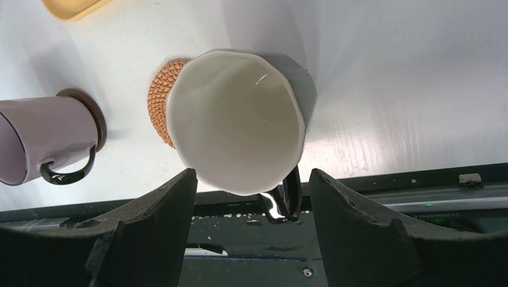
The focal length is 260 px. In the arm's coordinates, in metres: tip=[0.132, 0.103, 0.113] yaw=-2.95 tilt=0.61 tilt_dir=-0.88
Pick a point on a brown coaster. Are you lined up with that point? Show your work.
Brown coaster: at (163, 82)
Spot straight below the gripper: (265, 156)
Error right in the picture ~ -0.137 m
Error up in the picture ~ 0.032 m
Picture right, in the arm's axes = (cos(yaw), sin(yaw)) = (cos(-2.95), sin(-2.95)) = (-0.982, -0.190)
Picture up, in the arm's axes = (-sin(yaw), cos(yaw)) = (0.190, -0.982)
Move = error right * picture right + error up * picture up = -0.137 * (-0.982, -0.190) + 0.032 * (0.190, -0.982) = (0.141, -0.005) m
Target = tip + move = (0.132, 0.103) + (0.141, -0.005) = (0.273, 0.098) m
Length of the move = sqrt(0.141**2 + (-0.005)**2) = 0.141 m
Lined up (within 0.02 m)? 0.141 >= 0.02, so no
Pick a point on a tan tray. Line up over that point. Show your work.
Tan tray: at (76, 12)
Spot straight below the gripper: (265, 156)
Error right in the picture ~ -0.244 m
Error up in the picture ~ 0.102 m
Picture right, in the arm's axes = (cos(yaw), sin(yaw)) = (cos(-2.95), sin(-2.95)) = (-0.982, -0.190)
Picture up, in the arm's axes = (-sin(yaw), cos(yaw)) = (0.190, -0.982)
Move = error right * picture right + error up * picture up = -0.244 * (-0.982, -0.190) + 0.102 * (0.190, -0.982) = (0.259, -0.054) m
Target = tip + move = (0.132, 0.103) + (0.259, -0.054) = (0.391, 0.049) m
Length of the move = sqrt(0.259**2 + (-0.054)**2) = 0.265 m
Lined up before moving (within 0.02 m)? 0.265 >= 0.02, so no
